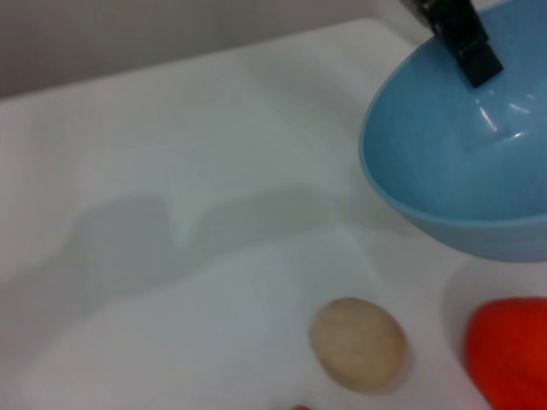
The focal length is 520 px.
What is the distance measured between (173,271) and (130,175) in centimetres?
14.0

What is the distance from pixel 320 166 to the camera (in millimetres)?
515

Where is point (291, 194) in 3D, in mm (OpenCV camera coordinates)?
(11, -11, 488)

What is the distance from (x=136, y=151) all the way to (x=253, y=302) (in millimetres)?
240

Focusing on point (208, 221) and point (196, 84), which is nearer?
point (208, 221)

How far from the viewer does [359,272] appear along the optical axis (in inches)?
16.44

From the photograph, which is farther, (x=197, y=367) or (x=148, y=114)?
(x=148, y=114)

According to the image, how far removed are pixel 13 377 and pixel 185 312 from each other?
0.125 meters

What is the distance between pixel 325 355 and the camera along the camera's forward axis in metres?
0.333

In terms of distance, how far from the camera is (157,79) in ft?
2.156

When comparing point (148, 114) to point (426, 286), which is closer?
point (426, 286)

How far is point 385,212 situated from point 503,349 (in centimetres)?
17.6

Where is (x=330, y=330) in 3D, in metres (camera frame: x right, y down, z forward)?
(0.033, 0.081, 0.335)

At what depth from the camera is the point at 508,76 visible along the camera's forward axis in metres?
0.320

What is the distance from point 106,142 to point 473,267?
39.2 centimetres

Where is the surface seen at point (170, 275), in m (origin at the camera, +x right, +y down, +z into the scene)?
(-0.089, 0.057, 0.425)

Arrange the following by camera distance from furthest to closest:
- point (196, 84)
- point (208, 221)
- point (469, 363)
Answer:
point (196, 84) > point (208, 221) > point (469, 363)

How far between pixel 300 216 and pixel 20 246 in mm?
247

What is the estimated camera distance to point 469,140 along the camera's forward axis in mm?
325

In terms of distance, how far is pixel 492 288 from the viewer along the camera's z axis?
15.75 inches

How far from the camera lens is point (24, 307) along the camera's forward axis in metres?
0.409

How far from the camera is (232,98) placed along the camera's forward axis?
61.6 cm

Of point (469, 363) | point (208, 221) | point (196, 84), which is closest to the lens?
point (469, 363)
